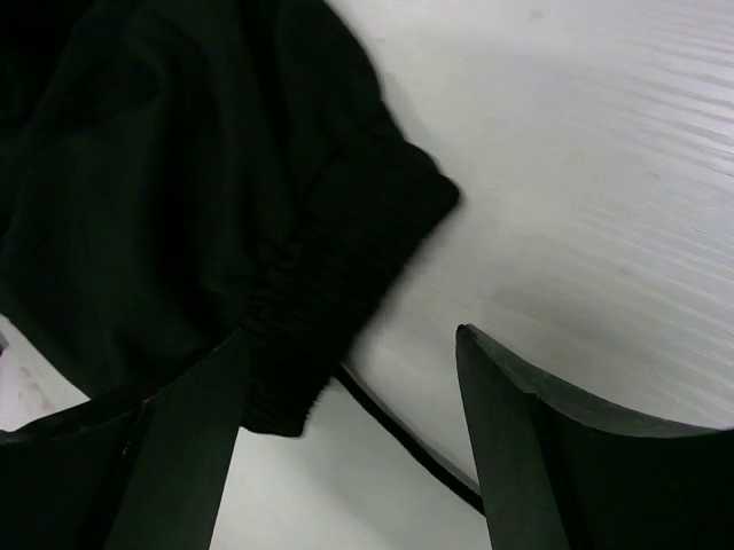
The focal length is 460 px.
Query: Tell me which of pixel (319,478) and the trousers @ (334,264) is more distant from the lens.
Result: pixel (319,478)
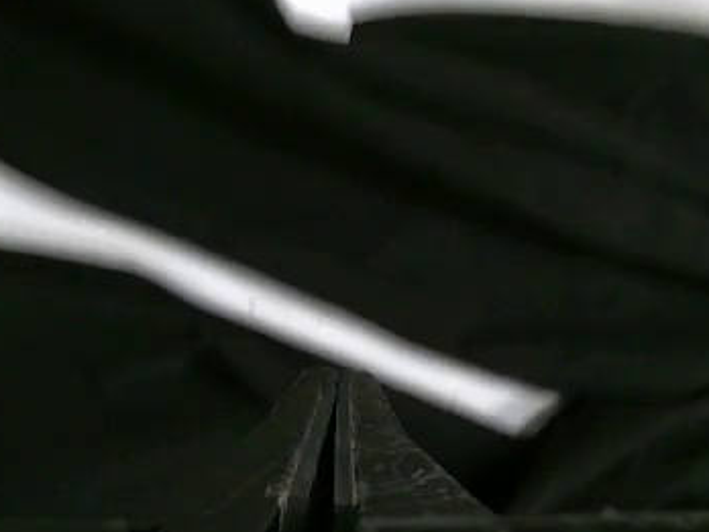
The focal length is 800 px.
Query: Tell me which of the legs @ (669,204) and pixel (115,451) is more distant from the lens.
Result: the legs @ (669,204)
